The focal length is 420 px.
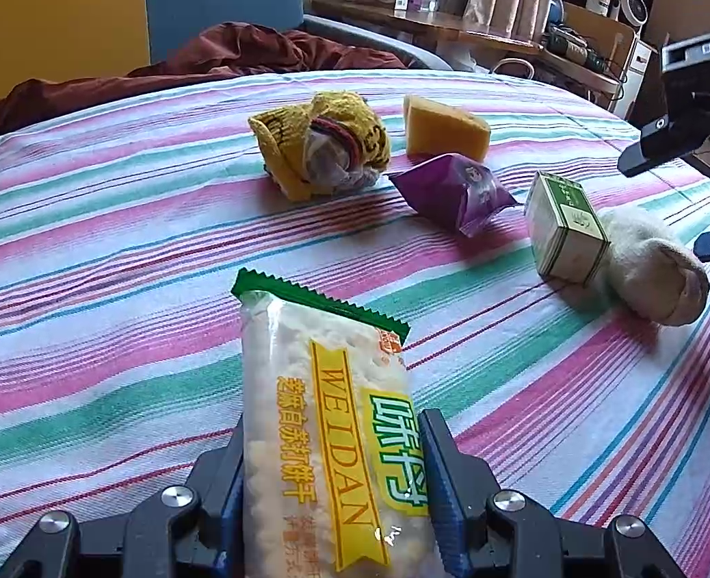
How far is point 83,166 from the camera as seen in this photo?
0.228 m

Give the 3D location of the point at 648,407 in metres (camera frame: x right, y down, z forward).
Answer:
(0.125, 0.048, 0.142)

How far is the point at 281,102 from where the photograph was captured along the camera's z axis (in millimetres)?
340

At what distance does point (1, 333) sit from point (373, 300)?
15.7cm

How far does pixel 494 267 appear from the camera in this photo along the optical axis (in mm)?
200

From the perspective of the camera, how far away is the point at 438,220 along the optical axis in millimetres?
218

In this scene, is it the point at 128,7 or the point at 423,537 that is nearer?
the point at 423,537

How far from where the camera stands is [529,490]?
11.2 centimetres

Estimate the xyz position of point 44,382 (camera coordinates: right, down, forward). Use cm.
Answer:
(-10.9, 3.2, 11.5)

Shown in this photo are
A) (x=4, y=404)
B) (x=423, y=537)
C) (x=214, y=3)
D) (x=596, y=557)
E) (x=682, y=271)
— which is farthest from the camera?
(x=214, y=3)

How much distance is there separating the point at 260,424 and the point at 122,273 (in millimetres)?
112

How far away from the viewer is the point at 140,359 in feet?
0.427

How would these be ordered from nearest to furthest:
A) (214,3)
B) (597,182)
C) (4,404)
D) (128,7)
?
(4,404), (597,182), (128,7), (214,3)

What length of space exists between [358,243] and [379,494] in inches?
5.20

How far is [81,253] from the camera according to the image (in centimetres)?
16.7

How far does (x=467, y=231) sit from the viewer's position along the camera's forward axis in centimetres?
20.0

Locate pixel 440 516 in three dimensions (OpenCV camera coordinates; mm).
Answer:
(19, 50, 82)

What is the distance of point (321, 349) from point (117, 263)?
11.3 cm

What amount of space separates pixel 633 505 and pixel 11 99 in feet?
1.778

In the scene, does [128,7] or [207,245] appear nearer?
[207,245]

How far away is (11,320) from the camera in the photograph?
0.131 m

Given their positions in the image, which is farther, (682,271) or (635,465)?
(682,271)

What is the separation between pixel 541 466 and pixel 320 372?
8.0cm
